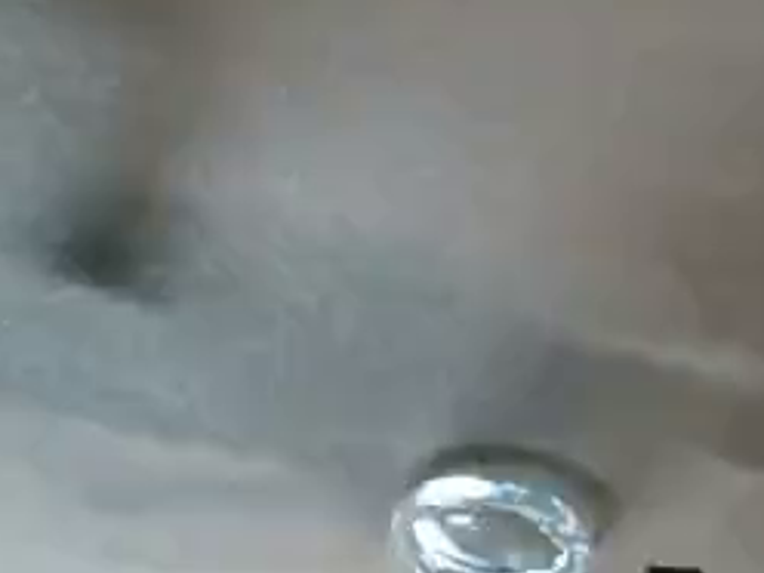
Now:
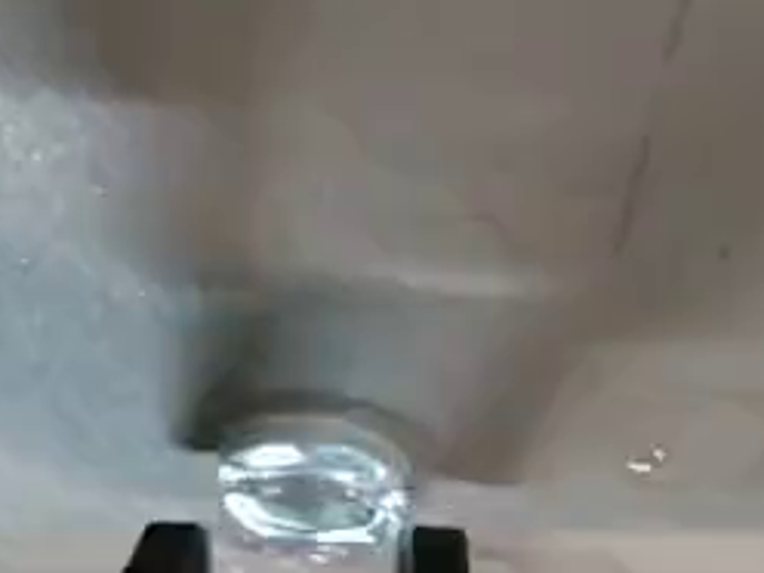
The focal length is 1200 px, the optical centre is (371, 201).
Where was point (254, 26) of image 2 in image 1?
[520, 87]
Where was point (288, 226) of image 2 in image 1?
[504, 277]
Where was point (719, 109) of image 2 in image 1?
out of view
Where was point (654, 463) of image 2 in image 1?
out of view
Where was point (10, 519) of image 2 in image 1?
[160, 544]
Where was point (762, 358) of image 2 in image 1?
out of view
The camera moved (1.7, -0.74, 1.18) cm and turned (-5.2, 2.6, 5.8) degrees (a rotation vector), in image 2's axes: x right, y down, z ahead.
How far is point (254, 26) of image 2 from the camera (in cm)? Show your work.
Same point in image 1: (520, 87)
Lens distortion: small
Without the rotation = (520, 87) rotated by (5.2, -2.6, -5.8) degrees = (449, -35)
Disparity in x = 449 - 254 = 195 px
Pixels from centre = 449 - 371 = 78 px
Depth = (focal length · move right - pixels from centre · move ahead) / disparity = (1200 · 1.7 - 78 · 1.18) / 195 = (2040 - 92.04) / 195 = 1947.96 / 195 = 10.0 cm
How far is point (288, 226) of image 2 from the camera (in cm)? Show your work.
Same point in image 1: (504, 277)
Lens distortion: small
Without the rotation = (504, 277) rotated by (5.2, -2.6, -5.8) degrees = (451, 157)
Disparity in x = 451 - 288 = 163 px
Pixels from centre = 451 - 371 = 80 px
Depth = (focal length · move right - pixels from centre · move ahead) / disparity = (1200 · 1.7 - 80 · 1.18) / 163 = (2040 - 94.4) / 163 = 1945.6 / 163 = 11.9 cm
